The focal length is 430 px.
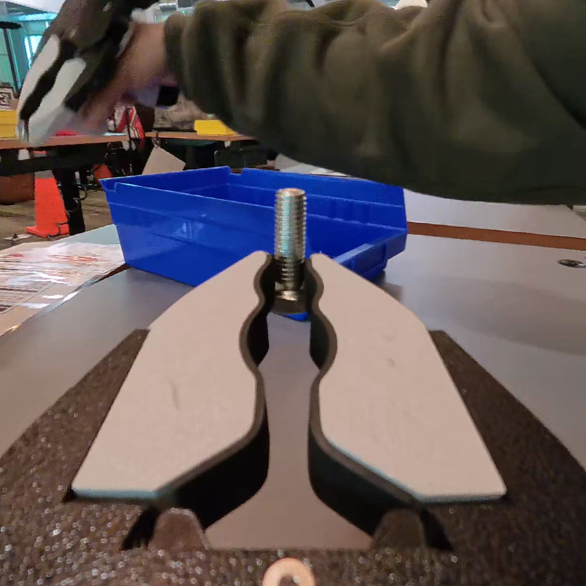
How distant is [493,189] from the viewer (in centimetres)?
33.3

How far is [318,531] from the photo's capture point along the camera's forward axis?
193 millimetres

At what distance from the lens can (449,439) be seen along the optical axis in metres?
0.071

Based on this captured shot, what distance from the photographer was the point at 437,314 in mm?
410

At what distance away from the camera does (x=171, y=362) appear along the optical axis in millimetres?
86

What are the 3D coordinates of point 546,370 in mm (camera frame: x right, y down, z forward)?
(192, 59, 322)

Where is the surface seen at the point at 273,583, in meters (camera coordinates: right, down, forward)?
(-0.002, 0.034, 0.050)

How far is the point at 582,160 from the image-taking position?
0.288m

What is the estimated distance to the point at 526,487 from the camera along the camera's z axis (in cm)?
6.3

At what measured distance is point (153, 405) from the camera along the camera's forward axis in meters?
0.076

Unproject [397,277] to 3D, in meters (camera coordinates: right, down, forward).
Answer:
(0.124, -0.017, 0.503)

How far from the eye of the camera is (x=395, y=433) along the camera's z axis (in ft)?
0.235
